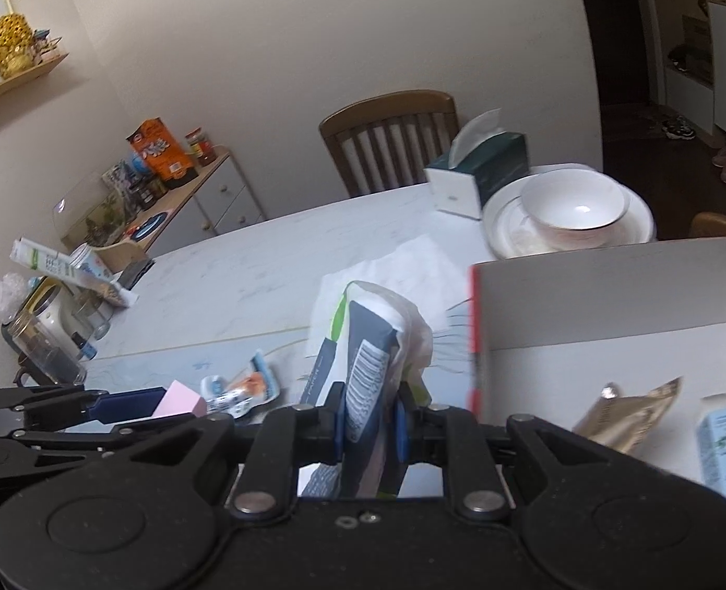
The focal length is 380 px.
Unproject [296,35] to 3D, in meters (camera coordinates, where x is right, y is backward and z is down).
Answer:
(-0.213, -1.012, -0.813)

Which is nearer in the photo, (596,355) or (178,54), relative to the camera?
(596,355)

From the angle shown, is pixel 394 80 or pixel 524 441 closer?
pixel 524 441

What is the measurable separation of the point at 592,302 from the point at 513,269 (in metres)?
0.08

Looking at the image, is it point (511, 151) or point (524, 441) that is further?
point (511, 151)

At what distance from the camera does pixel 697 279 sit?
245 millimetres

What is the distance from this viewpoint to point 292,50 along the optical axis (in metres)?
1.05

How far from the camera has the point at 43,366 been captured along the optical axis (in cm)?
53.1

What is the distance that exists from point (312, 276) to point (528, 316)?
328 millimetres

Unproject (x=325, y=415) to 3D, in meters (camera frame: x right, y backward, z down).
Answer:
(-0.010, -0.105, 0.034)

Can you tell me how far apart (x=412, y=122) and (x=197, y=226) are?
2.454ft

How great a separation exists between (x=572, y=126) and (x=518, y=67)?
0.28m

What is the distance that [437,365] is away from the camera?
0.38 metres

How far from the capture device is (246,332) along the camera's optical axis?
0.52 m

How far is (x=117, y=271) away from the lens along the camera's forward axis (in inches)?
35.95

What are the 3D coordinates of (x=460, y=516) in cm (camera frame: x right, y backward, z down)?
(1.5, -5.3, 3.5)

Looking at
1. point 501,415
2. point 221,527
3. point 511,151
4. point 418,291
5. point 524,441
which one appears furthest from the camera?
point 511,151

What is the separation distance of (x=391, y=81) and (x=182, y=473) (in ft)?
4.14

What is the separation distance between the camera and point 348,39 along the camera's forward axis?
1.01 meters

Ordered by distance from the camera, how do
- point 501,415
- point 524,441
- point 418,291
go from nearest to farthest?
point 524,441, point 501,415, point 418,291

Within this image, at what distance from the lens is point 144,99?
1.18 meters

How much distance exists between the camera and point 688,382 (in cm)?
24.9

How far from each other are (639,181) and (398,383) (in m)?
2.19
